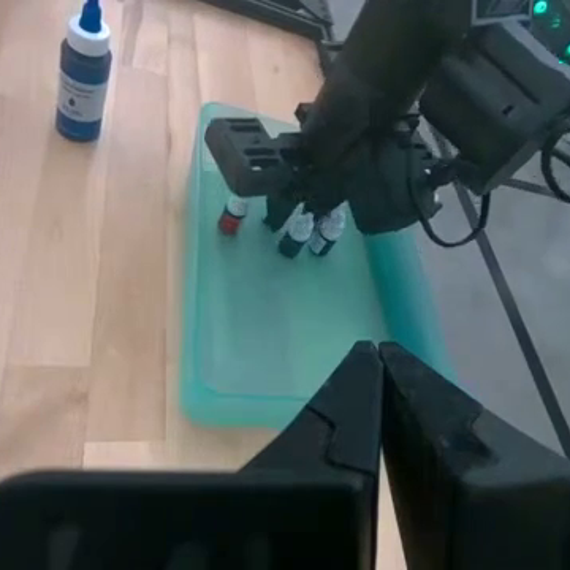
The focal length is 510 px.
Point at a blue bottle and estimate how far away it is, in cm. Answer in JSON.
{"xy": [87, 40], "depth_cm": 35.7}
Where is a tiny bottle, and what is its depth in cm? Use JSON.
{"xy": [235, 211], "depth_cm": 41.6}
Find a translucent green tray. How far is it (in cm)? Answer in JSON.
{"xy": [281, 311], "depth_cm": 41.6}
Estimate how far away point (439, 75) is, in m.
0.283
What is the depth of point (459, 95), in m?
0.276
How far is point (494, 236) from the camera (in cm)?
227.7
